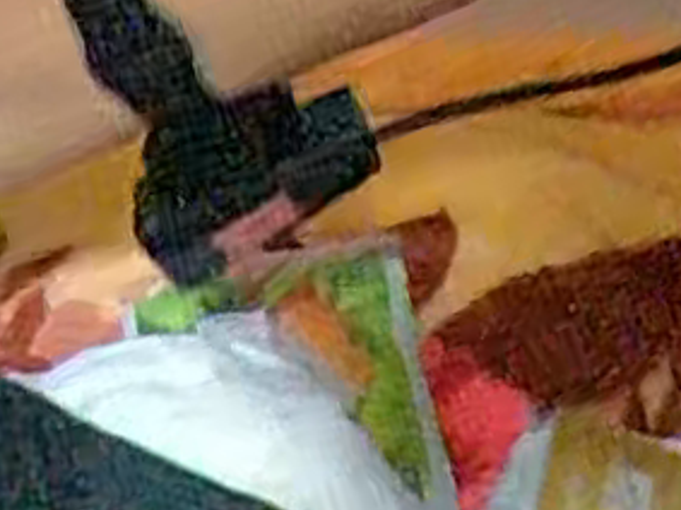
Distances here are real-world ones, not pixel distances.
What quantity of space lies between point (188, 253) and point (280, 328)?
0.331 ft

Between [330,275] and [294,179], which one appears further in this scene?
[330,275]

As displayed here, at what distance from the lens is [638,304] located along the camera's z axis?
1.771ft

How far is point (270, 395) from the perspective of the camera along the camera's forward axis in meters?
0.45

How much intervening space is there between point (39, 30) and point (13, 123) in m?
0.03

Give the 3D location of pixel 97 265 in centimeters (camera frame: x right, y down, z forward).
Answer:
(-8.9, 0.4, 55.7)

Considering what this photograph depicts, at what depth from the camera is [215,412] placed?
0.45 metres

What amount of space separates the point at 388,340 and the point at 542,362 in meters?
0.06

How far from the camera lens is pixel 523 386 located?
1.675 ft

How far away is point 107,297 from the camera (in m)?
0.55

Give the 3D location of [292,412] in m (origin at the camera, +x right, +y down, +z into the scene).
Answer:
(-0.014, 0.046, 0.445)

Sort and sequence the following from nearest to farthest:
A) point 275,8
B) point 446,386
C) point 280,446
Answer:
point 275,8
point 280,446
point 446,386

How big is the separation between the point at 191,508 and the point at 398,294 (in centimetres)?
13.3

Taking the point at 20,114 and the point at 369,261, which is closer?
the point at 20,114

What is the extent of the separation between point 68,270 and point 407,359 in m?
0.13

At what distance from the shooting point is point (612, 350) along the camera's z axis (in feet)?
1.72

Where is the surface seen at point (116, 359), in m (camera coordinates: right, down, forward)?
(-0.069, 0.032, 0.468)

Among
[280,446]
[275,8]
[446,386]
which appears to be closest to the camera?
[275,8]

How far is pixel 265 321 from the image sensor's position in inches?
20.18

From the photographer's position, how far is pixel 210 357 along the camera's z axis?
0.47 metres

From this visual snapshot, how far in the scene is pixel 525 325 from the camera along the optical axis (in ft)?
1.74

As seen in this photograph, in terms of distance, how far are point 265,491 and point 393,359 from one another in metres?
0.10

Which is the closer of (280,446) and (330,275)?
(280,446)
